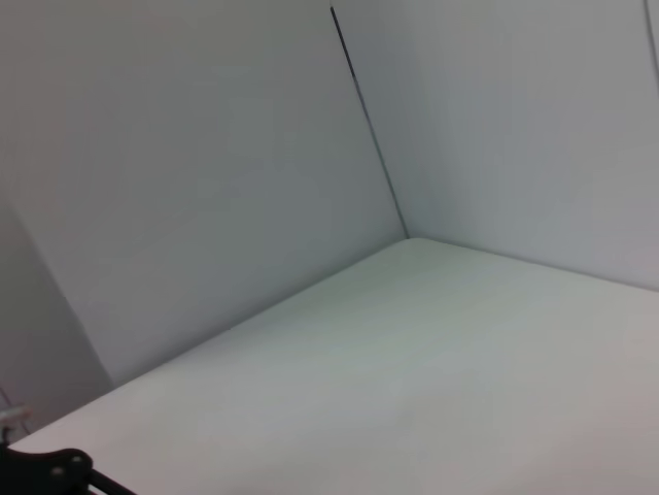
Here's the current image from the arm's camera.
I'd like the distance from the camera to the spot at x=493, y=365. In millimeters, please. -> 479 millimeters
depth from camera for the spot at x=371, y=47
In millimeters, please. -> 728 millimeters
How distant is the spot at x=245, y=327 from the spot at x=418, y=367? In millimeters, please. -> 285 millimeters
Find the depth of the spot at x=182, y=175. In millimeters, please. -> 719 millimeters
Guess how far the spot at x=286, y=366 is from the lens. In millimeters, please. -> 604 millimeters
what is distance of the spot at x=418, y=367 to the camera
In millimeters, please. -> 515 millimeters
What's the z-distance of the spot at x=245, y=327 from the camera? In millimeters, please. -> 740 millimeters
